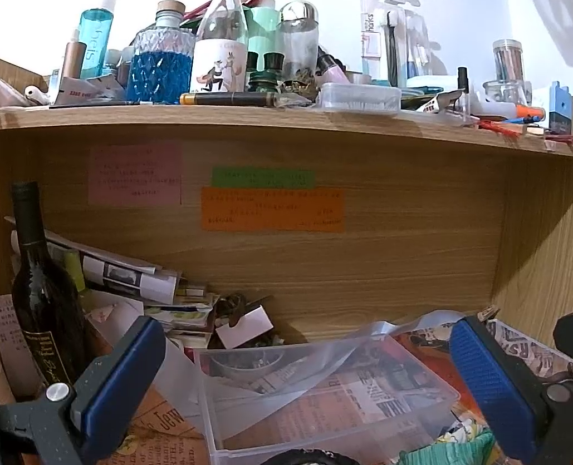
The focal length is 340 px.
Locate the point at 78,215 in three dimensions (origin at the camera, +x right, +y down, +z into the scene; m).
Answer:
(-0.317, -0.023, 0.452)

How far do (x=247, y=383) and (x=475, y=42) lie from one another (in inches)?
27.13

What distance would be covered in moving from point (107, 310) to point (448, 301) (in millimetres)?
551

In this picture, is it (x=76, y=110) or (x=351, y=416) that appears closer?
(x=76, y=110)

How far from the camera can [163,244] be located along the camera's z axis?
48.3 cm

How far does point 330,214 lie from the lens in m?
0.51

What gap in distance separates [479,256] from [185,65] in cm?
56.8

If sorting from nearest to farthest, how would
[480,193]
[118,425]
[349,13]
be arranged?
[118,425]
[349,13]
[480,193]

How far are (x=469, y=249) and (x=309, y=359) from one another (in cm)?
34.8

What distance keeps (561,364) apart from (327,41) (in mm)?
633

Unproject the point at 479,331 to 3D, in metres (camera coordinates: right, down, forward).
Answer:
(0.060, 0.031, 0.091)

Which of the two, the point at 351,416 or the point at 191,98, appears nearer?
the point at 191,98

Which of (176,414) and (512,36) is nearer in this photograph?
(176,414)

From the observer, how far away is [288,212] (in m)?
0.50

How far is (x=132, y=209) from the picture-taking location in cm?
46.5

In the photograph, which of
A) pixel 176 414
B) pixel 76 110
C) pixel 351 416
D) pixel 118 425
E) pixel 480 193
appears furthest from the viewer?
pixel 480 193

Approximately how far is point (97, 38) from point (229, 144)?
9.33 inches

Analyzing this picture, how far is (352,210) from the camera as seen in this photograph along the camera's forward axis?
0.51 metres

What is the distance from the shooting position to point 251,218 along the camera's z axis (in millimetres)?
495

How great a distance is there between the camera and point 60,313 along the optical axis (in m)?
0.27

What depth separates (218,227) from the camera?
1.610 feet

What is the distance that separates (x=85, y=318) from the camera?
0.30 m

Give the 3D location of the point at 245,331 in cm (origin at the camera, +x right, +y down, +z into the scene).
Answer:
(-5.6, 13.3, 44.7)
